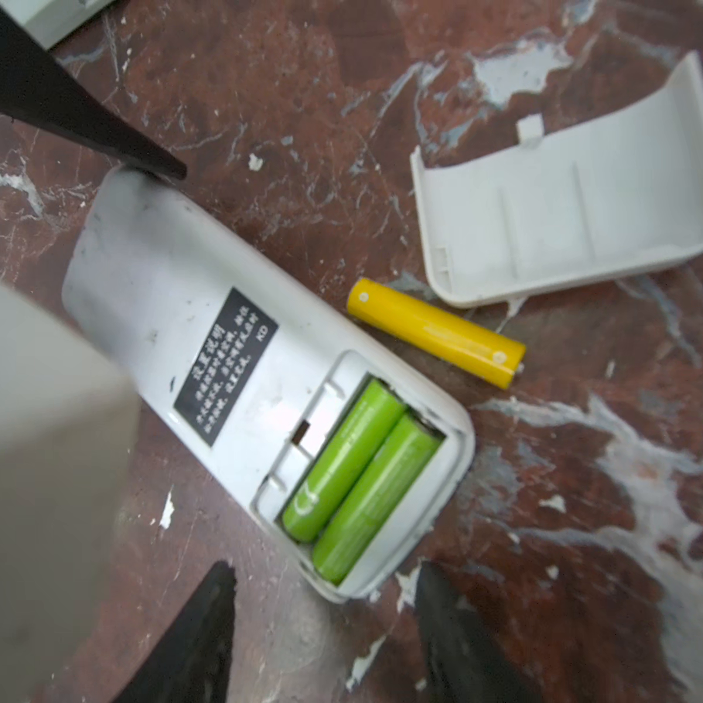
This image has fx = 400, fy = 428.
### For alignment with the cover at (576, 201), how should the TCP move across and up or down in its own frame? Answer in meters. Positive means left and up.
-0.059, 0.076

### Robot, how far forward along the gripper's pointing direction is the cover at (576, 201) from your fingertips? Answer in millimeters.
33

